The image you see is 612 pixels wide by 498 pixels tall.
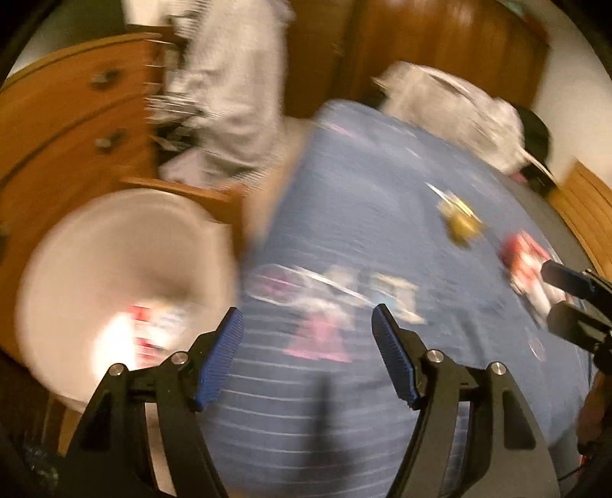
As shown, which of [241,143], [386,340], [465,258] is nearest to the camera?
[386,340]

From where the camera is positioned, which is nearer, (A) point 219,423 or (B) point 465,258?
(A) point 219,423

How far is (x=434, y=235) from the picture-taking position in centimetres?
33.6

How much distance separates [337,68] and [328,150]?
219.2 cm

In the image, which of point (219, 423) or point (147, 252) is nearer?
point (219, 423)

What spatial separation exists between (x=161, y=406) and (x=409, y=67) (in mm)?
1723

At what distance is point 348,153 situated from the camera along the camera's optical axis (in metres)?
0.467

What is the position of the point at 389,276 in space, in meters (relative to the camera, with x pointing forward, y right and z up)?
(0.242, 0.087, -0.024)

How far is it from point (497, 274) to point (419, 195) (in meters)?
0.217

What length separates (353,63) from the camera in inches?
55.87

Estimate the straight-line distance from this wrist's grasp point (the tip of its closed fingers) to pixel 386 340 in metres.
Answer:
0.051

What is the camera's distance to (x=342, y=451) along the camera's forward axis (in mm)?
114

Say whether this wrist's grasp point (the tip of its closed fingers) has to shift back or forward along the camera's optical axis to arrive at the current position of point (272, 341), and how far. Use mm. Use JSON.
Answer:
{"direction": "forward", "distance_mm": 30}

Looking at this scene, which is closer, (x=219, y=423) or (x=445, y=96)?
(x=219, y=423)

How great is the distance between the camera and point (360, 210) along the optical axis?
322mm

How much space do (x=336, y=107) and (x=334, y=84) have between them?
1.621 meters

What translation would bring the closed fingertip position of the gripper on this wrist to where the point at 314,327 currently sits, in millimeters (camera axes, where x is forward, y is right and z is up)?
(43, 5, -21)

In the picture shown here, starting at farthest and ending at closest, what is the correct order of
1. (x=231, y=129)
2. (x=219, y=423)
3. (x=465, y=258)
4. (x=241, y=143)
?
(x=241, y=143)
(x=231, y=129)
(x=465, y=258)
(x=219, y=423)

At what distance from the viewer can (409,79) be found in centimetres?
105.3

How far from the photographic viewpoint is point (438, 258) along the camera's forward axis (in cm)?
29.6

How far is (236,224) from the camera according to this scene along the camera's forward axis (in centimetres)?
25.3

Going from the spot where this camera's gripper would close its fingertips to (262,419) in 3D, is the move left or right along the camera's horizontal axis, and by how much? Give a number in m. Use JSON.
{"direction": "left", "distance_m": 0.029}

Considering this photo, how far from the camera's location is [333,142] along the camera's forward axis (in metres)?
0.495

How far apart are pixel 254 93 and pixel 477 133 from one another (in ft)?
4.818

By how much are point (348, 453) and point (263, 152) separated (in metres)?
1.393

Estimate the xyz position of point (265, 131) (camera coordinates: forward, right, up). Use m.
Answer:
(1.241, -0.257, 0.728)

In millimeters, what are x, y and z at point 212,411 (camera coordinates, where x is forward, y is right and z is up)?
(123, -65, -106)
